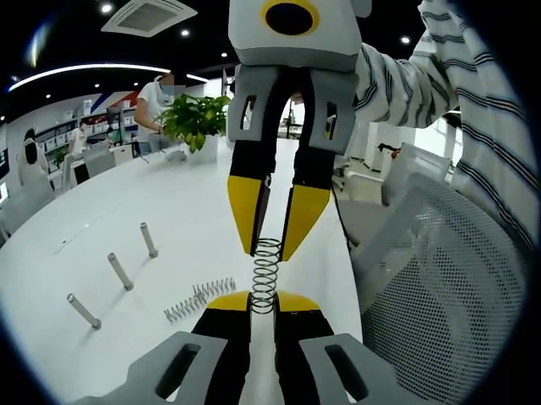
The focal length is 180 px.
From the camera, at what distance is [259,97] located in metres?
0.10

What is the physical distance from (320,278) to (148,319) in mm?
227

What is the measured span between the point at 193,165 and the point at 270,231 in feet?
1.87

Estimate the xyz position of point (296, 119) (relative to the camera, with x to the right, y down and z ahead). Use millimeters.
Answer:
(499, -1530, 2714)

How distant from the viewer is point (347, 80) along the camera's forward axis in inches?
3.32

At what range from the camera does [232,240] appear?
292mm

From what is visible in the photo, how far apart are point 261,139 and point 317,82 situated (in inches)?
2.12

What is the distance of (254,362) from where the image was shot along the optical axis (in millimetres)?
123

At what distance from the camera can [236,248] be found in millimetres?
274

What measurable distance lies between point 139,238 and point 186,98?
0.67 meters

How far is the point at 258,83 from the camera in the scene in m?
0.10

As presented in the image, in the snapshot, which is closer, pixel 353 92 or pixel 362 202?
pixel 353 92

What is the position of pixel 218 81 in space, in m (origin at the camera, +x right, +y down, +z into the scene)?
(-1.610, -4.312, 4.700)

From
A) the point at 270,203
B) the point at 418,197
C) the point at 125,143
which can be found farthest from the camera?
the point at 125,143

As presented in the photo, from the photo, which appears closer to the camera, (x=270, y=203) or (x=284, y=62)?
(x=284, y=62)

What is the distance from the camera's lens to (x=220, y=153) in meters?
0.95

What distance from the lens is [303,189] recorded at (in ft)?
0.31
